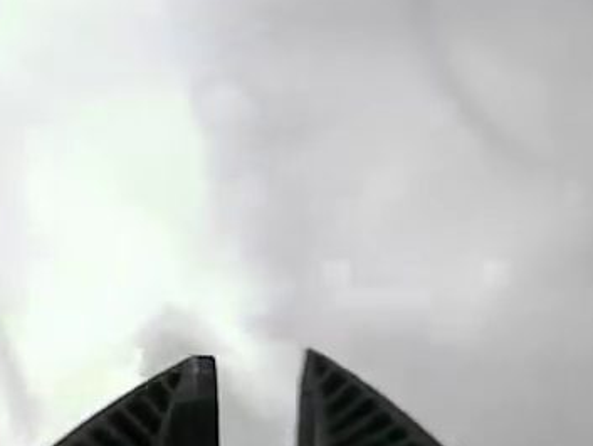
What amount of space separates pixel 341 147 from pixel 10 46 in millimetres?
57

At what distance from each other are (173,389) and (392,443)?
0.036 metres

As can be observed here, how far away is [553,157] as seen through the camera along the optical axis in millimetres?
138

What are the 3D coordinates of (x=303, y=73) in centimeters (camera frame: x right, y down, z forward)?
(0.1, -2.4, 12.5)

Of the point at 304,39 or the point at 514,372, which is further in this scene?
the point at 514,372

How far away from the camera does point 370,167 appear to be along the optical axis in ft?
0.438

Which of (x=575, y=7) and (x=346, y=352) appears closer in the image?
(x=575, y=7)

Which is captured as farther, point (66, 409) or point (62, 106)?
point (66, 409)

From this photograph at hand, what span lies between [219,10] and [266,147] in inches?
0.93

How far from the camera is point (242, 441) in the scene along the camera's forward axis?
0.525 feet

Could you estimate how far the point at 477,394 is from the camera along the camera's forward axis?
0.512ft

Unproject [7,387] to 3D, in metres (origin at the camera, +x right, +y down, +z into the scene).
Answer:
(-0.059, 0.033, 0.151)

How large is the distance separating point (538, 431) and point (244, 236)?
76 mm

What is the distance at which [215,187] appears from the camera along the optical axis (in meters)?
0.134

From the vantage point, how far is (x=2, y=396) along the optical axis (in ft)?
0.498

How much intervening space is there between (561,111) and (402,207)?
3.1 centimetres

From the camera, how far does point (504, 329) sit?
0.489ft

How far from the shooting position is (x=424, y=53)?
128mm

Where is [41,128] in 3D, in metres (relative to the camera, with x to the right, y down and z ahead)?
(-0.043, -0.016, 0.128)

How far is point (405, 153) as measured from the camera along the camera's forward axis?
0.132 meters
